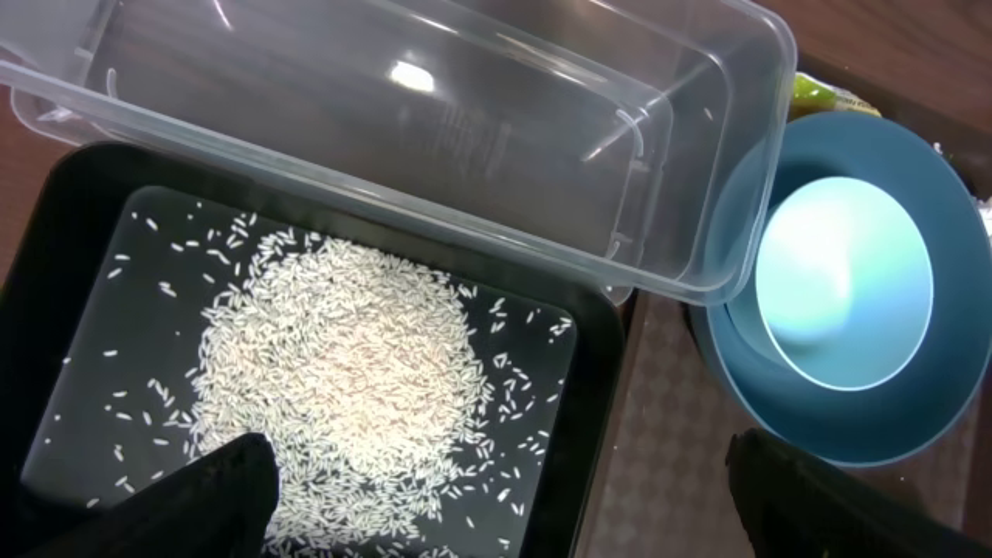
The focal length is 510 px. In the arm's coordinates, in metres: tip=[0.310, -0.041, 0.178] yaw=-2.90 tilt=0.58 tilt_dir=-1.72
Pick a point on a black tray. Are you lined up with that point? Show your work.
Black tray: pixel (64, 264)
Going straight down, the gripper lands at: (416, 367)
Gap right in the image ≈ -0.163 m
Gap up in the image ≈ 0.049 m
Image right, in the arm's axes = (cos(yaw), sin(yaw)) = (cos(-2.90), sin(-2.90)) = (-0.971, -0.239)
Image up, in the arm's axes = (-sin(yaw), cos(yaw)) = (0.239, -0.971)
Move = gap right * image right + gap up * image up = -0.163 * (-0.971, -0.239) + 0.049 * (0.239, -0.971) = (0.170, -0.009) m
Goal = tip + move = (0.310, -0.041) + (0.170, -0.009) = (0.480, -0.050) m
Length of the move = sqrt(0.170^2 + (-0.009)^2) = 0.170 m
Lined up (within 0.02 m)? 0.170 >= 0.02, so no
